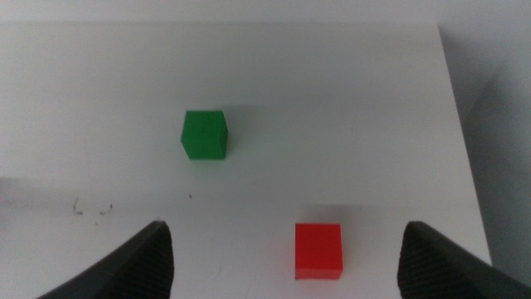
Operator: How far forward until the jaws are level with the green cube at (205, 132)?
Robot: 344 millimeters.
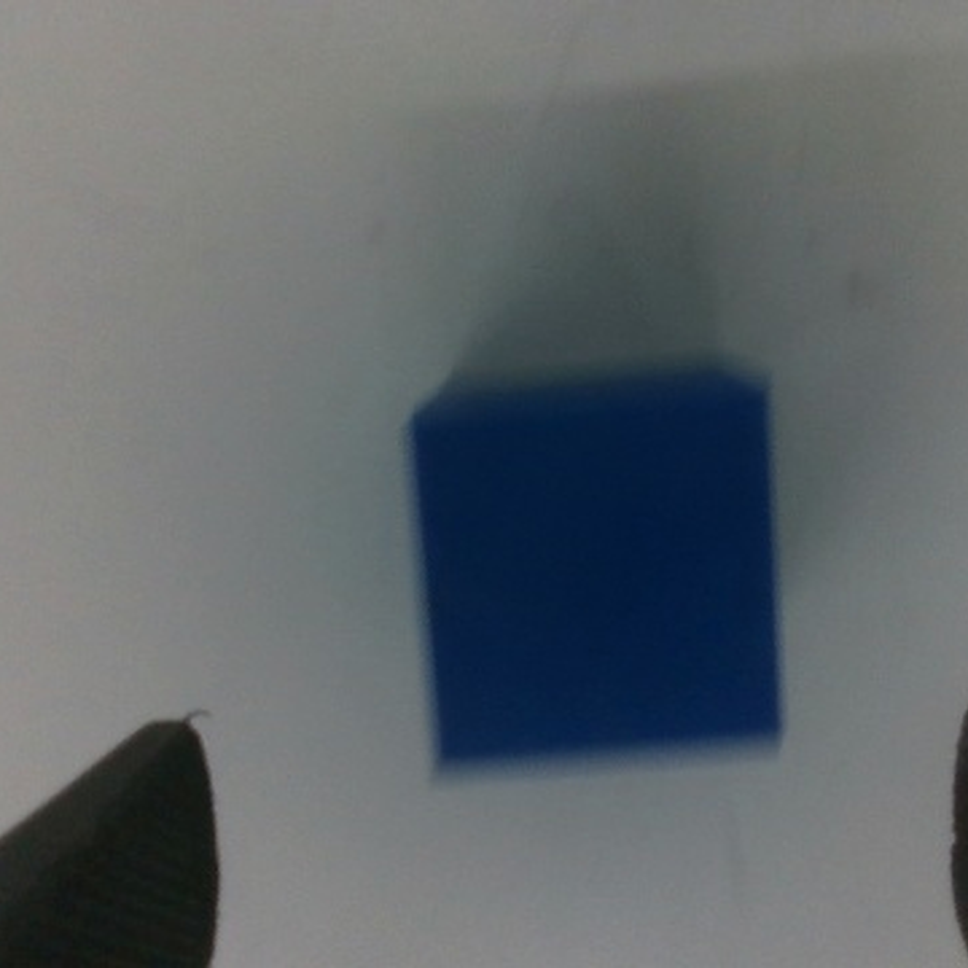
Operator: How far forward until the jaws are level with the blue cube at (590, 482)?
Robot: 60 millimeters.
